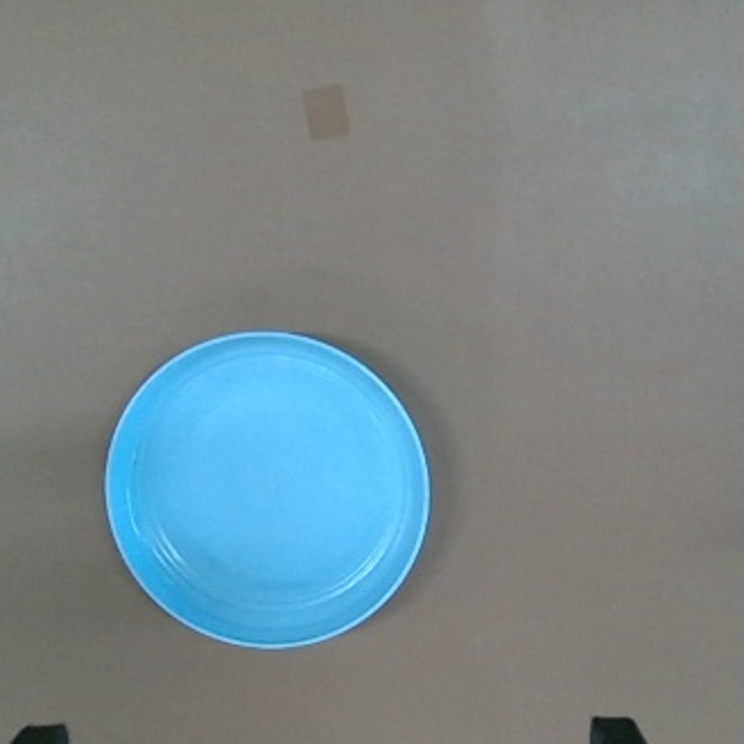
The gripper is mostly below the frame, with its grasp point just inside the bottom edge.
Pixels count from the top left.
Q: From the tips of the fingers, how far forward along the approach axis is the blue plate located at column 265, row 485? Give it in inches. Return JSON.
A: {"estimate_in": 15.3}
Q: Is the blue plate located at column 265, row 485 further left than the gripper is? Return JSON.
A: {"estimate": true}
